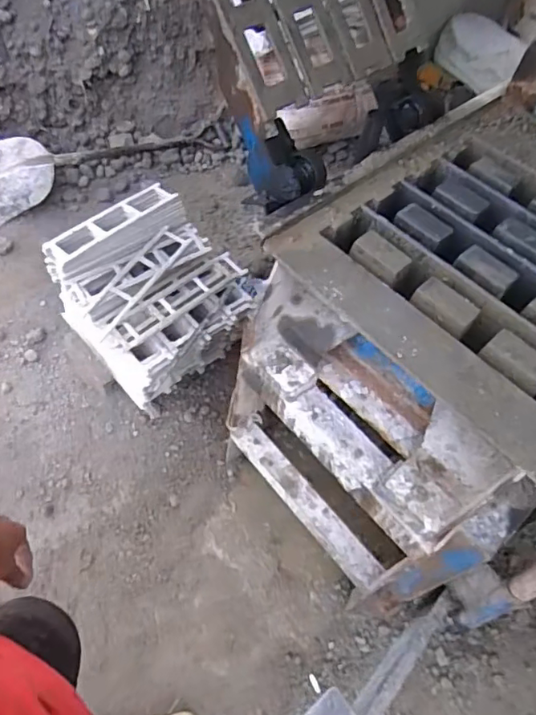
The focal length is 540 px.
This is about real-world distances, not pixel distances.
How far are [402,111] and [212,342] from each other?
0.724 metres

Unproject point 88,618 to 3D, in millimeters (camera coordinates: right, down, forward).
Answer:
(-394, 565, 1189)

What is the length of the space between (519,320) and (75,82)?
71.40 inches

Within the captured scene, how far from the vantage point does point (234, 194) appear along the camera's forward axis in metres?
1.992

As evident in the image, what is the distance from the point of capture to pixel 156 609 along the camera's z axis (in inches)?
48.04

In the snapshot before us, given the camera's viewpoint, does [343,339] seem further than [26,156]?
No

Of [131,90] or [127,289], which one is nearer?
[127,289]

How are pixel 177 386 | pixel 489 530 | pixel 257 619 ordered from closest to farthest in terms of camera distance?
pixel 489 530, pixel 257 619, pixel 177 386

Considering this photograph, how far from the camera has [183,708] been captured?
1.125 m

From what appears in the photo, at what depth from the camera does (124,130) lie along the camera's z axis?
1.978 metres

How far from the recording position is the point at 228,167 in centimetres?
211.2

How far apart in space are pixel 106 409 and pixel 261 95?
97.3 centimetres

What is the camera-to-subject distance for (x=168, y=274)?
4.499ft

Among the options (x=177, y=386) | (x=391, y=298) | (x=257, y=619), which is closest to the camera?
(x=391, y=298)

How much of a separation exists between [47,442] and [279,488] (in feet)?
2.157

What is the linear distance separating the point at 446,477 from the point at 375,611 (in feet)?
1.964

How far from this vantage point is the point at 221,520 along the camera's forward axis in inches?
52.11

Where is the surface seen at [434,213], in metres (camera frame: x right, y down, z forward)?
(0.259, -0.228, 0.855)

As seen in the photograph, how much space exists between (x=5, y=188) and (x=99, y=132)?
45.3cm

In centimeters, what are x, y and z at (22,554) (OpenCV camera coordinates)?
(-29.0, 23.1, 63.0)

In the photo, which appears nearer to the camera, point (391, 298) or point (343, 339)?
point (391, 298)

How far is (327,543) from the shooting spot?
1119mm

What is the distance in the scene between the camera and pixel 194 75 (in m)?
2.074
